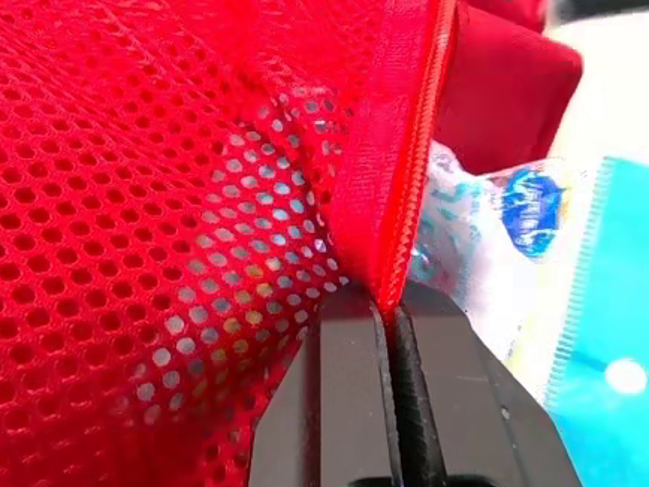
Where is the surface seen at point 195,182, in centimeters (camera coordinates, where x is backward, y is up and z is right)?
(-10.9, 1.1, -2.4)

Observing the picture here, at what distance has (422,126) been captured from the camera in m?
0.097

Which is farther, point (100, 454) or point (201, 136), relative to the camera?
point (201, 136)

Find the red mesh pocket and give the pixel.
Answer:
[114, 181]

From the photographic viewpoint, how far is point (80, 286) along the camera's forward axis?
0.088 m

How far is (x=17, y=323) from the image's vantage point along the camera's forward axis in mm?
82

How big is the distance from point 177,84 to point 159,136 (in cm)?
1.3

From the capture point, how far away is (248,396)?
9.5 cm

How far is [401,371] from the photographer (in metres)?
0.074

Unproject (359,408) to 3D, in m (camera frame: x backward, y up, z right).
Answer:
(-0.064, -0.018, 0.004)

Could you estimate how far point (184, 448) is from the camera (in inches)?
3.47

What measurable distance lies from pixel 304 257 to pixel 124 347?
0.034 m

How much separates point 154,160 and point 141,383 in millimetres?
43

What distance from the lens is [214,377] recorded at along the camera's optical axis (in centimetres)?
9.3

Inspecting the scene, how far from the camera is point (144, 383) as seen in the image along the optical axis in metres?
0.087

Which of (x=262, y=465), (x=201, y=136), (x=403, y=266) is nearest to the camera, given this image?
(x=262, y=465)

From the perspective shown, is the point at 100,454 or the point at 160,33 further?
the point at 160,33

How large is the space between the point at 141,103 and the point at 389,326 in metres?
0.068
